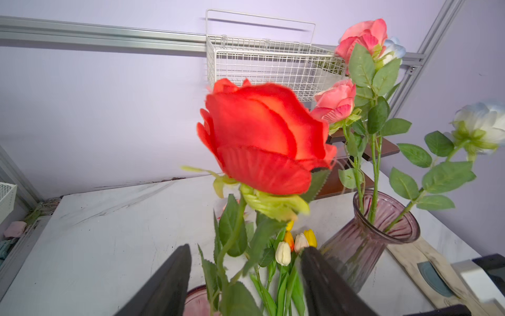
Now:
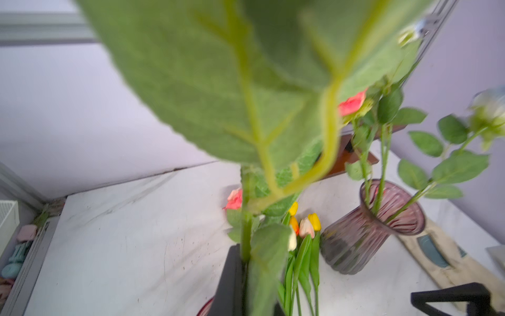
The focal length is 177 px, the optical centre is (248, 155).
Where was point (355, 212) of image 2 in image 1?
[350, 224]
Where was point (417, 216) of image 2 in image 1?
[411, 226]
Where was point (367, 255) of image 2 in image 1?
[364, 272]
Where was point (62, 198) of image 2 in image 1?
[57, 198]
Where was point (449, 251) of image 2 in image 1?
[452, 279]
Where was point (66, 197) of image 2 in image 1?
[61, 197]
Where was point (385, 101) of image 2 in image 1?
[373, 112]
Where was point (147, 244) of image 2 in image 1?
[136, 249]
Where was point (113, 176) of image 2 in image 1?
[111, 180]
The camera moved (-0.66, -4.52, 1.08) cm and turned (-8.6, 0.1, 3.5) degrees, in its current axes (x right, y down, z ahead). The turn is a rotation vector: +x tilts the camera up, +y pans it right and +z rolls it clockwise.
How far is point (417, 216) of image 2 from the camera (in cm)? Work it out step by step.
Same point in image 1: (411, 226)
Lens distortion: small
Corrected for the turn = (411, 226) rotated by (8.6, -0.1, -3.5) degrees = (407, 187)
Disparity in y = 187 - 216 = -29 px
Pixels from centre = 187 - 155 = 32 px
Depth = (focal length * move down - pixels from centre * move ahead) / disparity = (177 * (-4.52) - 32 * 1.08) / (-29) = (-800.04 - 34.56) / (-29) = -834.6 / (-29) = 28.8 cm
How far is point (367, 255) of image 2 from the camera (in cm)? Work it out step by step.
Same point in image 1: (364, 272)
Lens distortion: small, but non-square pixels can throw off triangulation
Estimated depth: about 34.7 cm
